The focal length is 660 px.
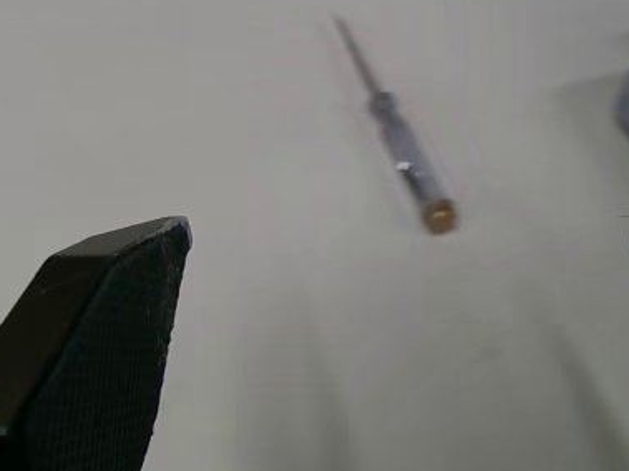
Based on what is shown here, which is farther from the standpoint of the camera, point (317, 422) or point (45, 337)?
point (317, 422)

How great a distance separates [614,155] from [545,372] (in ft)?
0.397

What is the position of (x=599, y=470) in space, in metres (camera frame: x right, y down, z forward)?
(0.080, 0.066, 0.181)

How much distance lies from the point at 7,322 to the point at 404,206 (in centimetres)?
19.1

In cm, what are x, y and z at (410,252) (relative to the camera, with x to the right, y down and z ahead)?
(3.5, 0.6, 23.3)

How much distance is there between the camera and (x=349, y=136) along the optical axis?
10.47 inches

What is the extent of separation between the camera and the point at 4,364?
0.063 m

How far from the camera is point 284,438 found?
0.185 meters

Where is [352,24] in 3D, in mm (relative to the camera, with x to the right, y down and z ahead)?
(19, -104, 314)

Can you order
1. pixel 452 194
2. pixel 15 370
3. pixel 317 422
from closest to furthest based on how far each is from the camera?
pixel 15 370 < pixel 317 422 < pixel 452 194

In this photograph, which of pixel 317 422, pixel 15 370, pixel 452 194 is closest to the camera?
pixel 15 370

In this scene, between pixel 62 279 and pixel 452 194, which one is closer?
pixel 62 279

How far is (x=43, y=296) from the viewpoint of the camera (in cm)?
7.1

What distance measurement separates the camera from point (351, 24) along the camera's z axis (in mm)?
314

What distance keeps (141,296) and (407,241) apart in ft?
0.534

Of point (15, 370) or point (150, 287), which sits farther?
point (150, 287)

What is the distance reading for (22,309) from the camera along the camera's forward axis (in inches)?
2.72

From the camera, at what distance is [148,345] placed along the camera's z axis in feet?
0.284

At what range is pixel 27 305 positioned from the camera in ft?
0.228

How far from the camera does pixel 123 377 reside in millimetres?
77

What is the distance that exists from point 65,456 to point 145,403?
21 millimetres
